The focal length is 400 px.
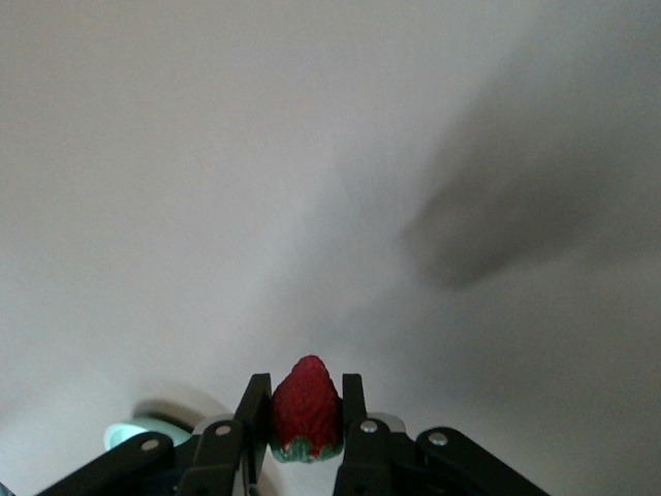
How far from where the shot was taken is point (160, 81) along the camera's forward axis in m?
0.216

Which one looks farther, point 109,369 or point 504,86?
point 109,369

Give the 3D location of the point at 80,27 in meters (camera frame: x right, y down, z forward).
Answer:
(-0.143, -0.126, 0.224)

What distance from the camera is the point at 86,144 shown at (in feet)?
0.862

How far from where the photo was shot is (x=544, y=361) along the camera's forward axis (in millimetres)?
193

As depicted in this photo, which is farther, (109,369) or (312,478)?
(109,369)

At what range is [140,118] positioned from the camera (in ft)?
0.766

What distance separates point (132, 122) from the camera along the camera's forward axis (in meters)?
0.238

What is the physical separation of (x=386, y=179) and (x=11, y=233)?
35.2 centimetres

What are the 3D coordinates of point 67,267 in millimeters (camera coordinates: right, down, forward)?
(-225, 15, 336)

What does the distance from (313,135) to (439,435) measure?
0.141m

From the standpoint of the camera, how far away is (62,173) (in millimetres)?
285

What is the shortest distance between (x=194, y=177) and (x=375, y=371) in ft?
0.519

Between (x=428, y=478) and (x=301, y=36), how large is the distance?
0.571ft

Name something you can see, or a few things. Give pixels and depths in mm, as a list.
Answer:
- small red strawberry [306,408]: 137 mm

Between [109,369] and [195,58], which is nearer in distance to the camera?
[195,58]

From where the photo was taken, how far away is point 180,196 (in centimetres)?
24.7

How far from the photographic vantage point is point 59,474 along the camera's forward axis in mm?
587
